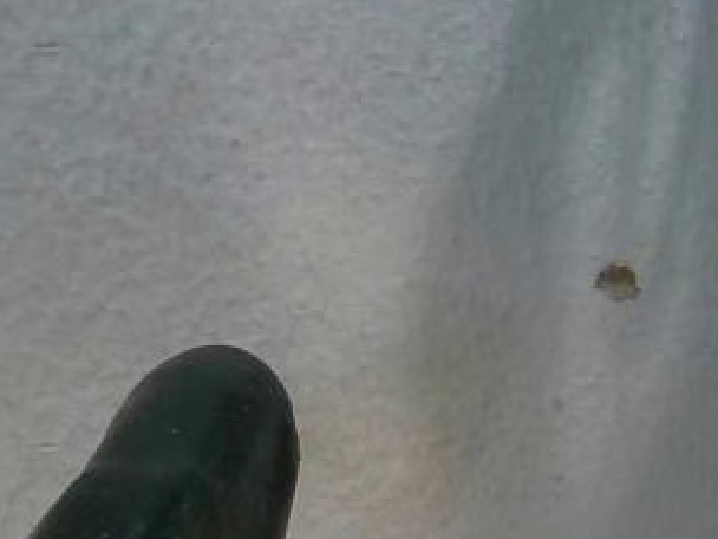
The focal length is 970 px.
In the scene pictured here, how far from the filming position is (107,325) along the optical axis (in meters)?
0.148

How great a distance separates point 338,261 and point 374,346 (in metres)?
0.016

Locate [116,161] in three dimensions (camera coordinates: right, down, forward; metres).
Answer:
(-0.033, -0.014, 0.141)

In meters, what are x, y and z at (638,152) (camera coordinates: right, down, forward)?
(0.046, -0.020, 0.158)

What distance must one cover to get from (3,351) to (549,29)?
93 mm

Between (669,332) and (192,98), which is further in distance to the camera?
(669,332)

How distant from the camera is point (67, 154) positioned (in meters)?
0.140

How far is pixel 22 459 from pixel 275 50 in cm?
7.1

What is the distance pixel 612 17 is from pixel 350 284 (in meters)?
0.058

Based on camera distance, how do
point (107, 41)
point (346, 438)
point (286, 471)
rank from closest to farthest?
1. point (286, 471)
2. point (107, 41)
3. point (346, 438)

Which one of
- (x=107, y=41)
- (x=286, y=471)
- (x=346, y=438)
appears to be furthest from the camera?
(x=346, y=438)

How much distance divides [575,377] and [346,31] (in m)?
0.072

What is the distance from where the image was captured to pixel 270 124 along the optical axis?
144 mm

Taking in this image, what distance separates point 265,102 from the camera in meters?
0.143

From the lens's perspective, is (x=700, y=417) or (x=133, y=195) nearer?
(x=133, y=195)

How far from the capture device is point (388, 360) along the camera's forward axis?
0.161 metres

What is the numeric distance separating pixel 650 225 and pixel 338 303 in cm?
5.5

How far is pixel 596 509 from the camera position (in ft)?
0.595

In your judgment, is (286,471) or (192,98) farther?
(192,98)

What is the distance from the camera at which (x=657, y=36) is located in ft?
0.499

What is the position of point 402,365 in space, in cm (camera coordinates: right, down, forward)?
(0.7, 1.6, 16.2)

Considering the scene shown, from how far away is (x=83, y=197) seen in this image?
5.58 inches

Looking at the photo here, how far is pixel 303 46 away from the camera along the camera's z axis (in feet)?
0.466
